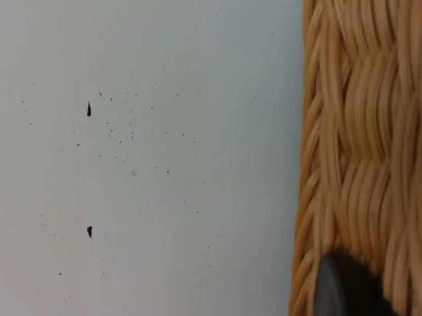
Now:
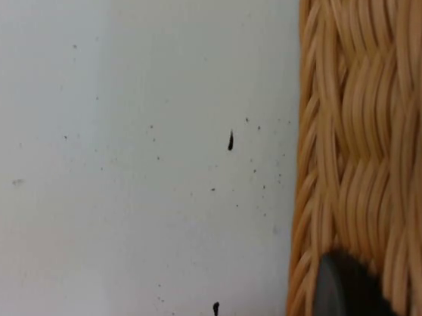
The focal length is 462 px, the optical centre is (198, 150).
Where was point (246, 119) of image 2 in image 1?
[100, 93]
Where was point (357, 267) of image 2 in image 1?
on the gripper
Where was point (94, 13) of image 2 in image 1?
out of view
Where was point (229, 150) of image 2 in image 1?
[88, 116]
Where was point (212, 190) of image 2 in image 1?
[77, 145]
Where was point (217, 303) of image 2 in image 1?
[90, 226]
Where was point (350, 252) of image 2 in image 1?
on the gripper
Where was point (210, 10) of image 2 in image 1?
[63, 17]
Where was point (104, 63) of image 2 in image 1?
out of view
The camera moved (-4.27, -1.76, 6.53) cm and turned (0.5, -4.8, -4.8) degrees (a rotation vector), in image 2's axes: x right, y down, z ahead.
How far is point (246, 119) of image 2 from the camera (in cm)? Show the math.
In image 1: (100, 93)
Lens distortion: small
With the camera's turn undone = (100, 93) rotated by (-0.5, 4.8, 4.8) degrees = (145, 92)
Shift in x = 145 - 246 = -101 px
Pixels from centre = 145 - 198 = -53 px
Depth = (focal length * move right - pixels from centre * move ahead) / shift = (462 * (-4.27) - (-53) * 6.53) / (-101) = (-1972.74 - (-346.09)) / (-101) = -1626.65 / (-101) = 16.1 cm
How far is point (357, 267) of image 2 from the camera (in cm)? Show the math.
In image 1: it moves with the camera, so can't triangulate
Depth by eye: about 10.4 cm
